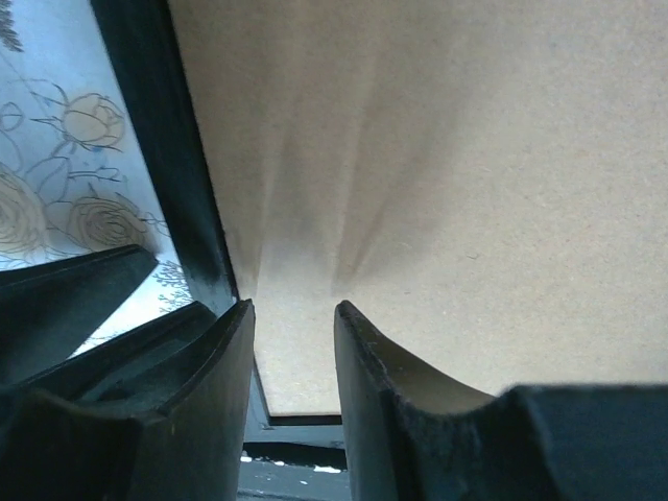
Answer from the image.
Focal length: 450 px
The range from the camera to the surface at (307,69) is one hundred fifteen millimetres.
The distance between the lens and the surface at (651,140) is one hundred twenty-six millimetres.
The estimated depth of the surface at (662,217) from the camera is one hundred forty-two millimetres.
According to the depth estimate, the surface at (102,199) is one hundred forty-four millimetres from the camera.
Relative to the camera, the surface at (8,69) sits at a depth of one hundred seventeen millimetres.
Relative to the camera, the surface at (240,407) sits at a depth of one hundred eleven millimetres.
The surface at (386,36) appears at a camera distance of one hundred nine millimetres.
